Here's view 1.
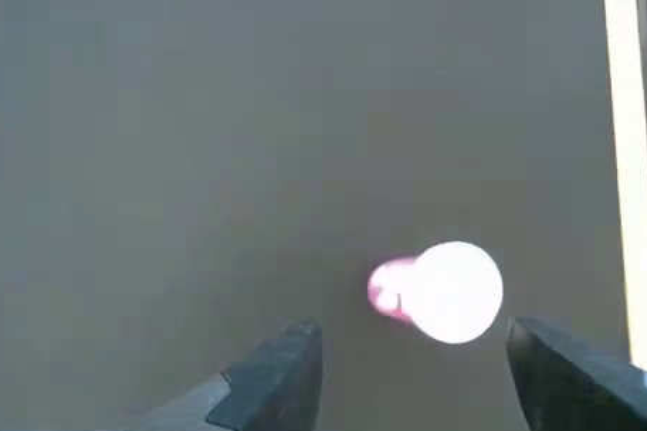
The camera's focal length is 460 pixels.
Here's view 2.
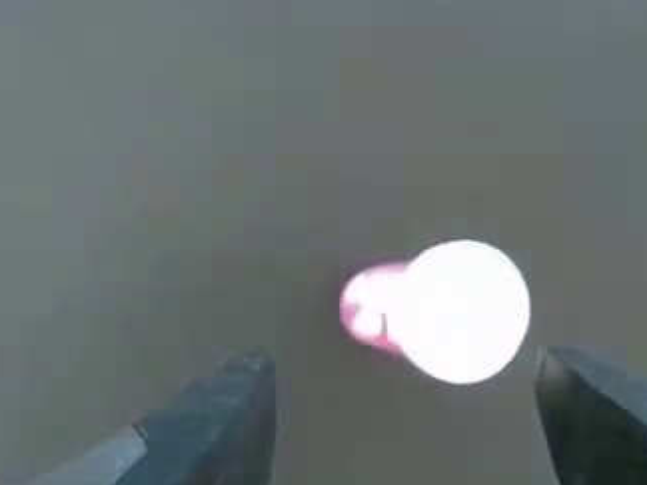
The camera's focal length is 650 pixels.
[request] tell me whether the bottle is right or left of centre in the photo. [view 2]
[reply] right
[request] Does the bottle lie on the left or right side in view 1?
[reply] right
